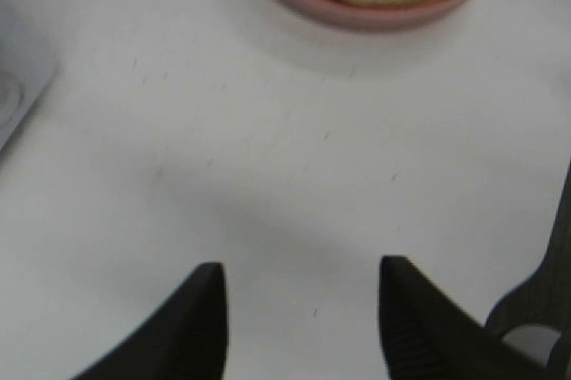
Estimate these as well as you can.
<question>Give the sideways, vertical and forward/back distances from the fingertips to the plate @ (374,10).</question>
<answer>Right by 2.1 inches, up by 2.0 inches, forward by 11.2 inches</answer>
